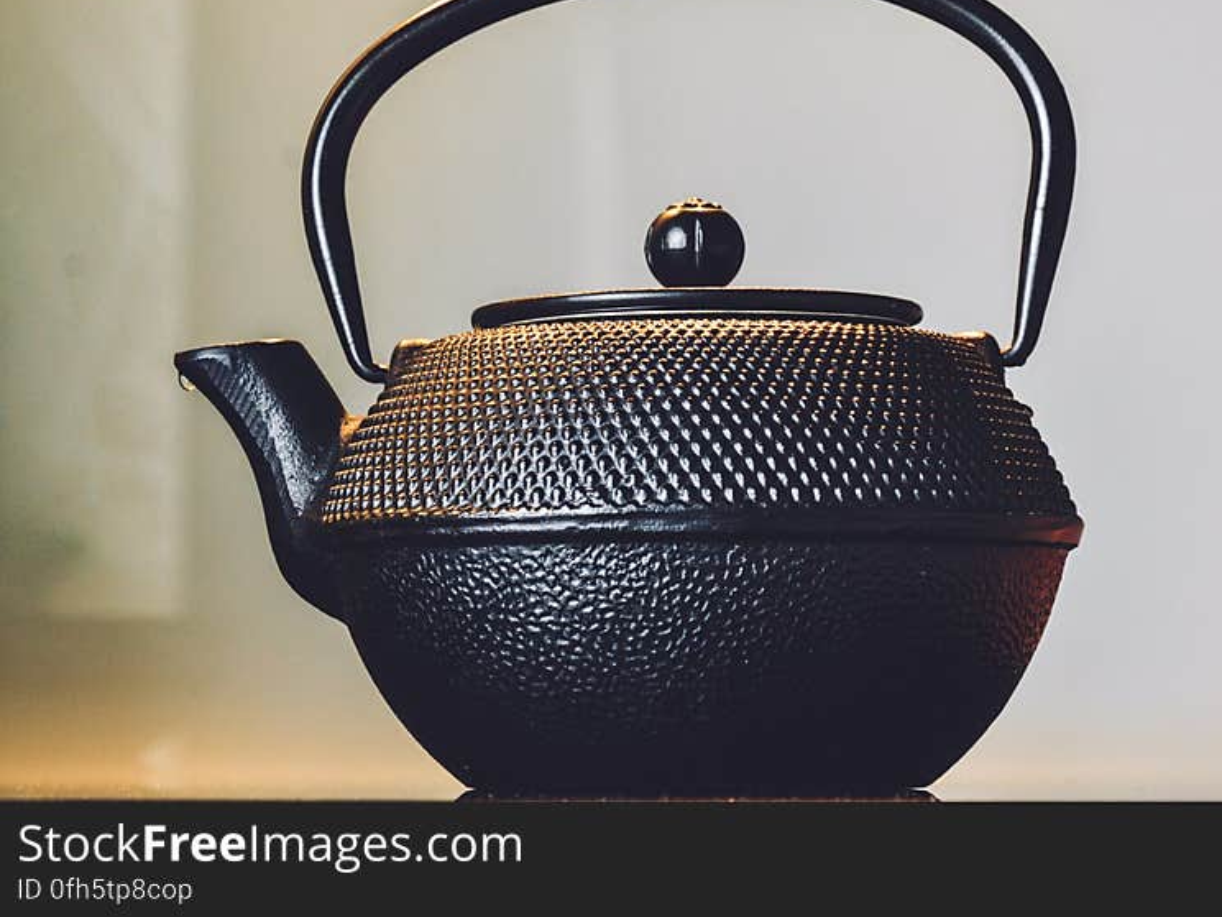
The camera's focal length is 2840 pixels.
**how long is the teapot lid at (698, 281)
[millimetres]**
84 mm

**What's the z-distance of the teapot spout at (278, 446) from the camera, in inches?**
21.8 in

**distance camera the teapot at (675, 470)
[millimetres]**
497 mm

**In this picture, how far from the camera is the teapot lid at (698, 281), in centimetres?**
54.9 cm

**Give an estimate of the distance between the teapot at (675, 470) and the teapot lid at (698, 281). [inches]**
2.5 in

